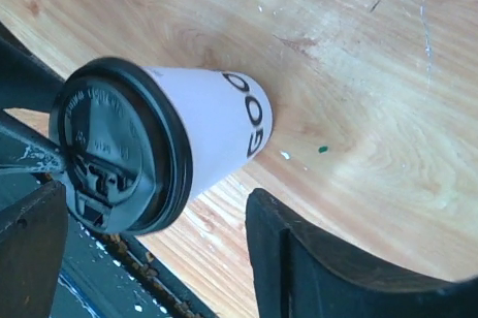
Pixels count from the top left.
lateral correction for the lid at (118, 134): left
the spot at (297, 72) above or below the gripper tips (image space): above
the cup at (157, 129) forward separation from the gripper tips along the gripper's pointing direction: 0.05 meters
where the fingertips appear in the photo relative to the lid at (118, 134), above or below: below
